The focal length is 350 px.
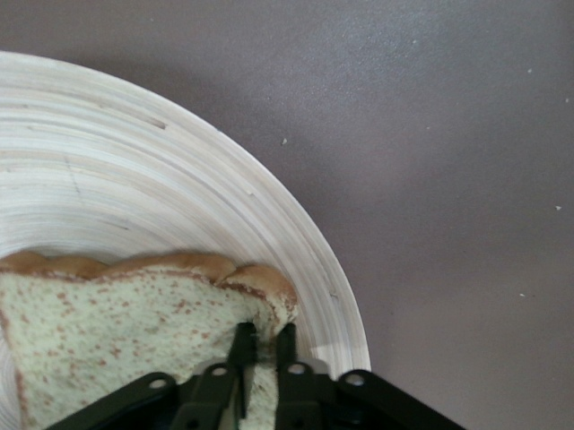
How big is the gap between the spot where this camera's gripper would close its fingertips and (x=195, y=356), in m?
0.035

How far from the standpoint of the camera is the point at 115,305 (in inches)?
6.19

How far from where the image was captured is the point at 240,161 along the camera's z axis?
138 millimetres

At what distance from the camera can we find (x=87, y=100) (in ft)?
0.419

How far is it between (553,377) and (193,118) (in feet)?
0.876

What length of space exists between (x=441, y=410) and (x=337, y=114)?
19.5 cm

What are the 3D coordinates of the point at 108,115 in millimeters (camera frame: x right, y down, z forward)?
(-68, -38, 131)

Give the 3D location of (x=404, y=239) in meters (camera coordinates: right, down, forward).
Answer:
(0.065, 0.013, 0.195)

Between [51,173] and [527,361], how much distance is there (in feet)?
0.933

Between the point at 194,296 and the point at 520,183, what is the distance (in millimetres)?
187

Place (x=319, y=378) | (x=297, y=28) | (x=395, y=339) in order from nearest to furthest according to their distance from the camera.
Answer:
(x=319, y=378), (x=297, y=28), (x=395, y=339)

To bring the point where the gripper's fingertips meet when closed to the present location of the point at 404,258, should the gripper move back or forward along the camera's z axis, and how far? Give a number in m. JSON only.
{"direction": "forward", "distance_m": 0.034}

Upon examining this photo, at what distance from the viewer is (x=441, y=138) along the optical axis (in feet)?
0.613

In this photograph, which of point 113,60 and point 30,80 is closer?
point 30,80

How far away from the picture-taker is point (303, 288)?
15.6 centimetres

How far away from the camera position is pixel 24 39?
16.1cm

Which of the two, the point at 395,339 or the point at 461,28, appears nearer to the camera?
the point at 461,28

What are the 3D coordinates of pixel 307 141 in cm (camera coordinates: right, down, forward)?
(0.9, -3.9, 18.1)

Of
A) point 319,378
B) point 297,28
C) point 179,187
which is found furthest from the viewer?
point 297,28

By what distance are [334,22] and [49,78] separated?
0.419ft

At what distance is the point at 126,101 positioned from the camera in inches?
5.03

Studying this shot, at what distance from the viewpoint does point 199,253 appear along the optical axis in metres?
0.160

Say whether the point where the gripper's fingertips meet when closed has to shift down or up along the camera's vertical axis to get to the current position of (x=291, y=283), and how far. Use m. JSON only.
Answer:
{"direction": "up", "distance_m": 0.030}

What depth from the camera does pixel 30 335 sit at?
0.163m

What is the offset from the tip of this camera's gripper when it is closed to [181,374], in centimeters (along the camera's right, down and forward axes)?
(-4.2, 1.7, 0.5)

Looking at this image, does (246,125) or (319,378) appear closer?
(319,378)
